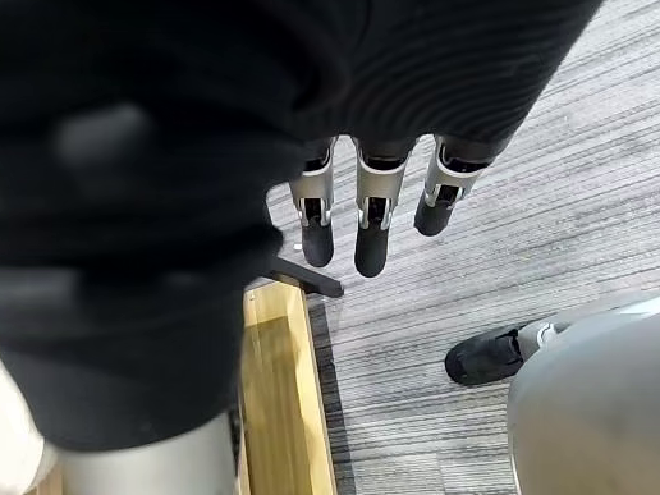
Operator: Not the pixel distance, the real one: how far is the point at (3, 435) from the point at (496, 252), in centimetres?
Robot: 53.0
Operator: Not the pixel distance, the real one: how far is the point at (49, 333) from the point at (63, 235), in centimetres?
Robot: 1.1
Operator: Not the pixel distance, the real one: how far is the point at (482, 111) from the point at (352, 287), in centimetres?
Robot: 55.9
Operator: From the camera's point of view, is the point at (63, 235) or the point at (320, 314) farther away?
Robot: point at (320, 314)
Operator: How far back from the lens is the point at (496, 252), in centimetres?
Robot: 53.0
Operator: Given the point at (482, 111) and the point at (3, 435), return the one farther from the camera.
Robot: point at (3, 435)
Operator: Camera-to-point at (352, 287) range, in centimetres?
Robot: 62.7
